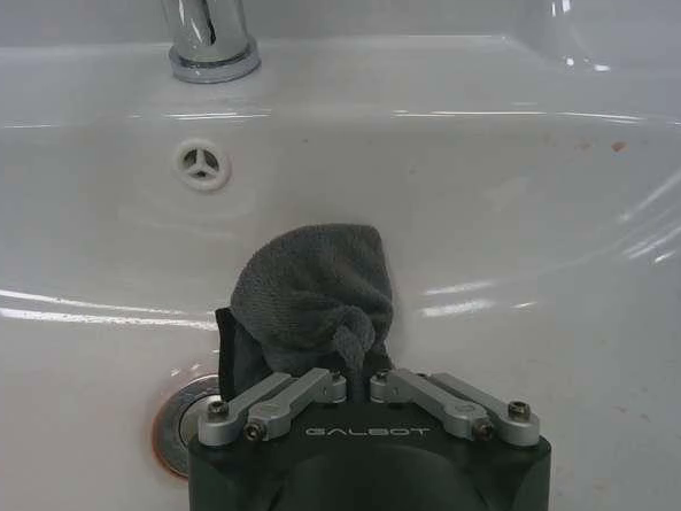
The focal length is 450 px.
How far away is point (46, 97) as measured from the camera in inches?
9.86

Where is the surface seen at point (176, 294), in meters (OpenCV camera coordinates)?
(-0.104, 0.025, 0.280)

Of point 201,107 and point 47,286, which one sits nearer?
point 201,107

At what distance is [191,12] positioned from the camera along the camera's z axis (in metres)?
0.23

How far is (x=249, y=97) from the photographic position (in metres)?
0.24

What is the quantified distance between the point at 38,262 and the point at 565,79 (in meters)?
0.33

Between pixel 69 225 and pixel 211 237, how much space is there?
0.09m

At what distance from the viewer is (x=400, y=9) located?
0.28 meters

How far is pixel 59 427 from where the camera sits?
256mm

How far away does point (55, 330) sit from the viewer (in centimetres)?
28.2

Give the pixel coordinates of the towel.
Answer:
[311, 295]

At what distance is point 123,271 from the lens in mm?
276

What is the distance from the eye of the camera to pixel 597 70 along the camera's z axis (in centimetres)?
24.9

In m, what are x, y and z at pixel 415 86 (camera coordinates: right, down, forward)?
(0.040, -0.092, 0.245)

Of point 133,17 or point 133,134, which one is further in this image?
point 133,17

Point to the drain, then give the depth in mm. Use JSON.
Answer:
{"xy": [178, 423], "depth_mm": 254}

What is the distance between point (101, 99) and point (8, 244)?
0.11m

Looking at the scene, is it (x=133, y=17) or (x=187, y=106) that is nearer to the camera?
(x=187, y=106)

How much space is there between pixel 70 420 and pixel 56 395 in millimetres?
19
